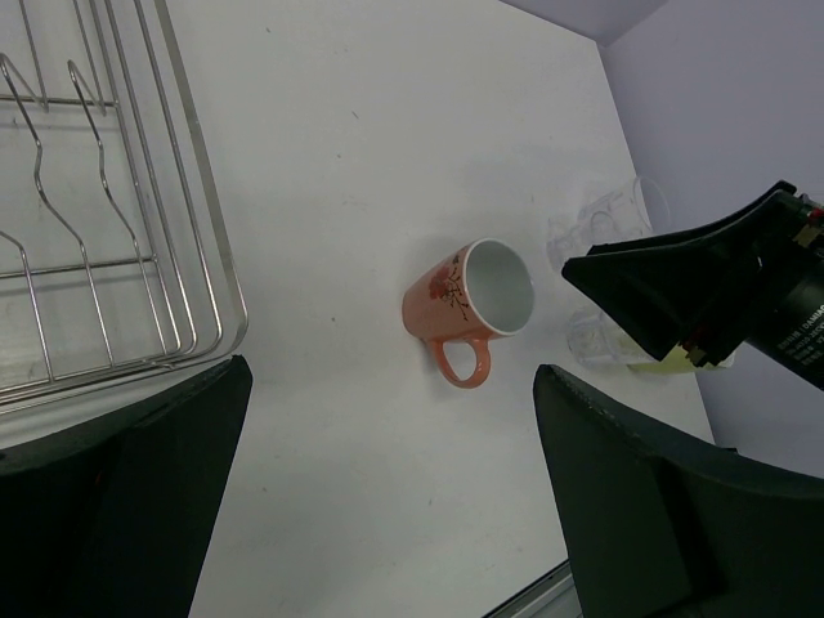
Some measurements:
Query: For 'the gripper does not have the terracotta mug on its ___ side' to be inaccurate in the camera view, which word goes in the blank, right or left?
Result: right
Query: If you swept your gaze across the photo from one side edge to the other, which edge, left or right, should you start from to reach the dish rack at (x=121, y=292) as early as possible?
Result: left
